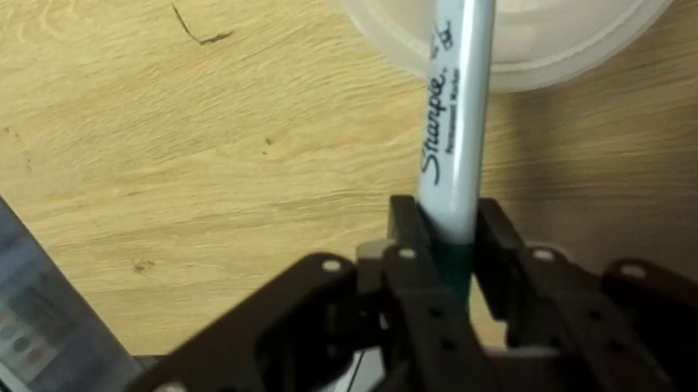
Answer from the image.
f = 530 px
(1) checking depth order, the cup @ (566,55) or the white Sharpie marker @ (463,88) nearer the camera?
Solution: the white Sharpie marker
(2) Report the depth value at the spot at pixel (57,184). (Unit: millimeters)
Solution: 445 millimeters
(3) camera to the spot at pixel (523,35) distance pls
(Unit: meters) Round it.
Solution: 0.21 meters
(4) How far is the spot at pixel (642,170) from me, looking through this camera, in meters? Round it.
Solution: 0.28 meters
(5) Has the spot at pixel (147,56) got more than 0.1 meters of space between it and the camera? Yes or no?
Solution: yes
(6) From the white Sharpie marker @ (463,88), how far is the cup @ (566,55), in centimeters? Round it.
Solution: 6 centimeters
